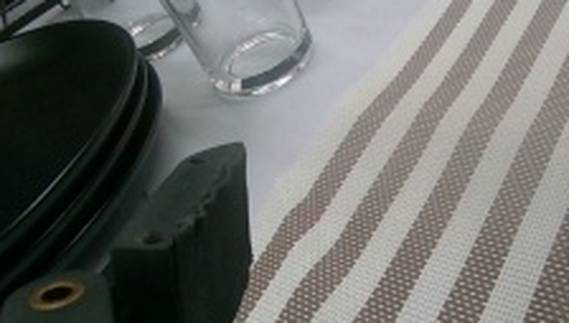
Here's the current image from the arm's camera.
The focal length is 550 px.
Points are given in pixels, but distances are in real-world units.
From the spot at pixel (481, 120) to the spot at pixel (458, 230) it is 5.2 centimetres.
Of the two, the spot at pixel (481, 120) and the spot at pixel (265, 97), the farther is the spot at pixel (265, 97).
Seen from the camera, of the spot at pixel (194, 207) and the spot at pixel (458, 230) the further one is the spot at pixel (458, 230).
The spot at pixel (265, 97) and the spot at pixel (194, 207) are 19.6 centimetres apart.
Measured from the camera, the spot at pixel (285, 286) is 18.3 centimetres away.
